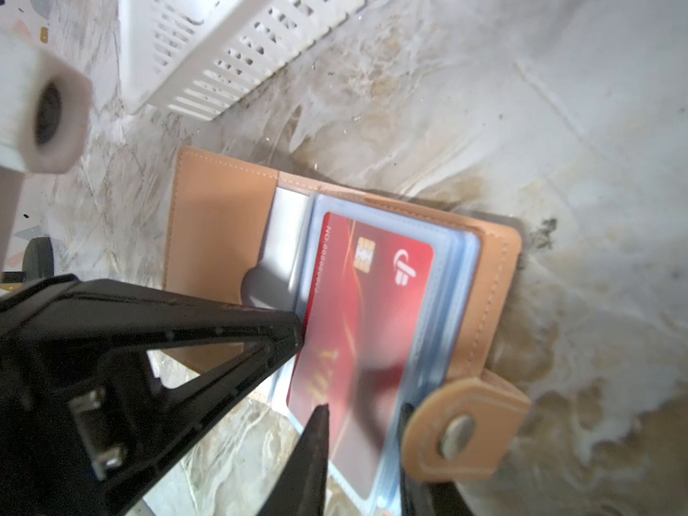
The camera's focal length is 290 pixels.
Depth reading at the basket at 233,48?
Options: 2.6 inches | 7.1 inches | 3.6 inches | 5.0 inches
5.0 inches
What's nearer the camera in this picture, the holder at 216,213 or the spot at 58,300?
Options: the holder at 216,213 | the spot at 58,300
the spot at 58,300
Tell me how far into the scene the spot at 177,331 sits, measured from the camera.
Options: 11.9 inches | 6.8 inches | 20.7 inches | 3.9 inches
3.9 inches
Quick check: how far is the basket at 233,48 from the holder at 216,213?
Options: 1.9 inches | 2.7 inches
2.7 inches
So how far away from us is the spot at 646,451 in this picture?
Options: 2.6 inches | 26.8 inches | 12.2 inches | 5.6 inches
2.6 inches
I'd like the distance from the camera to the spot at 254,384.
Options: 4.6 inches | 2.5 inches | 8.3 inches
4.6 inches
